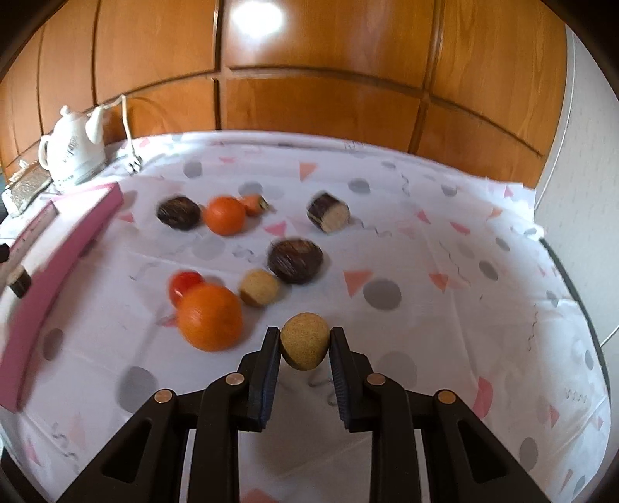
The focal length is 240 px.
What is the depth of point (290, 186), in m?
0.290
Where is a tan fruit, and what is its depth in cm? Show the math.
Position in the image: (305, 341)
Opposite edges: (304, 312), (304, 370)
Apparent span = 370 − 312 = 58 px
Real span ≈ 2.9 cm
Depth = focal length × real span ÷ apparent span = 240 × 2.9 ÷ 58 = 12.0 cm
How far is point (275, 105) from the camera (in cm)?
36.1
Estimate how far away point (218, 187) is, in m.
0.280
